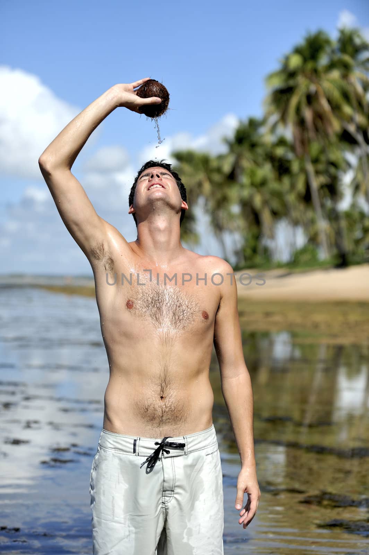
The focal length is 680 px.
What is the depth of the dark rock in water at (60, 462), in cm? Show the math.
Edge pixels: (40, 463), (75, 460)
Real size ≈ 33.2 cm
Apparent size = √((75 − 40)² + (463 − 460)²) = 35 px
Distance = focal length × real size / apparent size = 680 × 33.2 / 35 = 645.0 cm
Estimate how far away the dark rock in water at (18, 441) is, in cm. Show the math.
Edge pixels: (4, 440), (29, 442)
Real size ≈ 26.6 cm
Apparent size = √((29 − 4)² + (442 − 440)²) = 25 px
Distance = focal length × real size / apparent size = 680 × 26.6 / 25 = 723.5 cm
